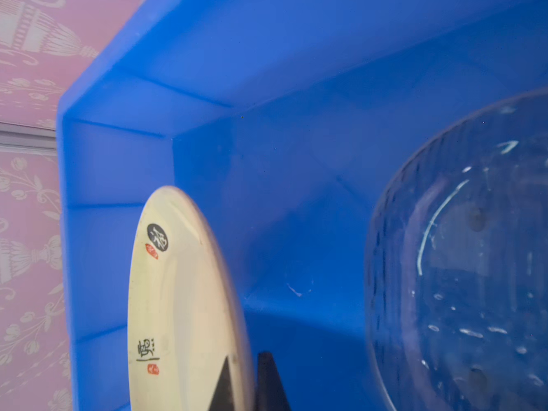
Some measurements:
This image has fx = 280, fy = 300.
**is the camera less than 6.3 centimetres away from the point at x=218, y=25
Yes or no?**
no

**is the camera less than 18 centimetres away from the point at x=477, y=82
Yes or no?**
yes

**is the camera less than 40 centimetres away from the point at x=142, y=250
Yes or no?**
yes

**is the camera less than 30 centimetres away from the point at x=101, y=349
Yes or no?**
yes

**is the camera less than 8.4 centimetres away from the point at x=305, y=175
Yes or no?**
no

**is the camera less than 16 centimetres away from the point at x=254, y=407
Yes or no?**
yes

